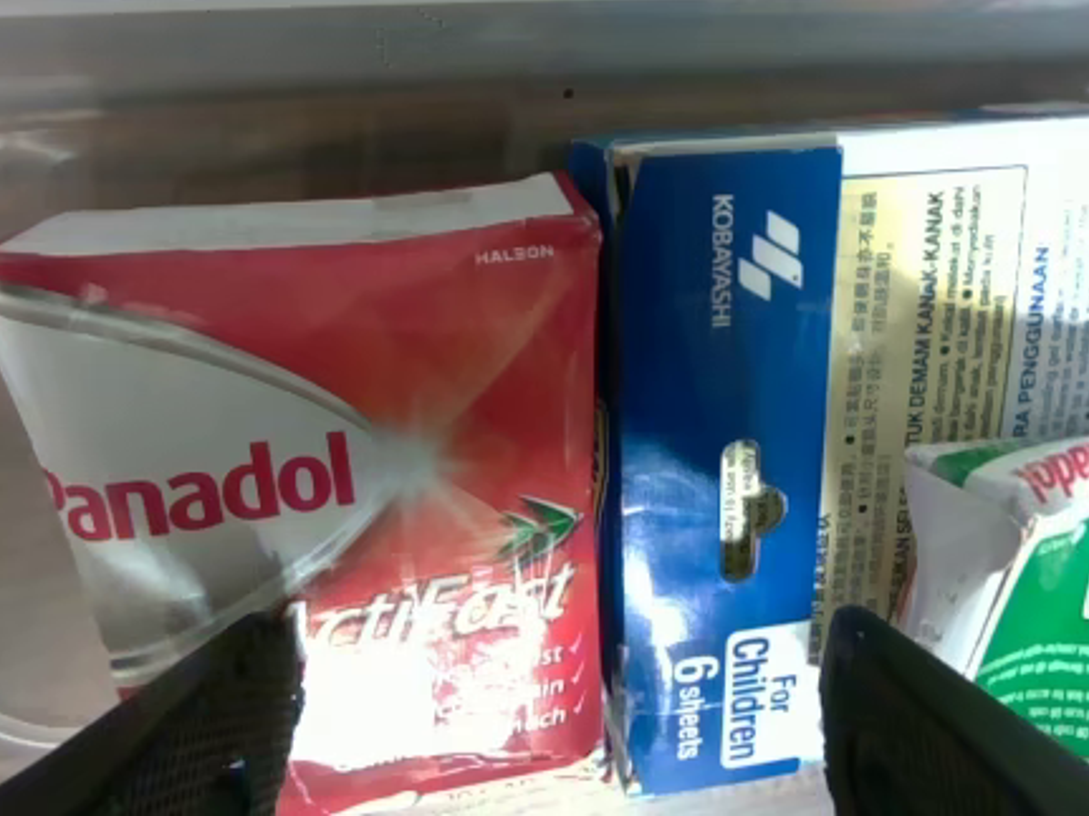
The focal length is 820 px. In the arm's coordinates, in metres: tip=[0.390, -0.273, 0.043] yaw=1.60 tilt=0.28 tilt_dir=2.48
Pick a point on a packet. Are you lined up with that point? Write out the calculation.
Packet: at (299, 370)
Where the gripper would land: (482, 483)
Gap right in the image ≈ -0.025 m
Gap up in the image ≈ 0.031 m
Image right, in the arm's axes = (cos(yaw), sin(yaw)) = (cos(1.60), sin(1.60)) = (-0.029, 1.000)
Image up, in the arm's axes = (-sin(yaw), cos(yaw)) = (-1.000, -0.029)
Move = gap right × image right + gap up × image up = -0.025 × (-0.029, 1.000) + 0.031 × (-1.000, -0.029) = (-0.030, -0.026) m
Target = tip + move = (0.390, -0.273) + (-0.030, -0.026) = (0.360, -0.299) m
Length of the move = √((-0.030)² + (-0.026)²) = 0.040 m
Lined up (within 0.02 m)? 0.040 ≥ 0.02, so no
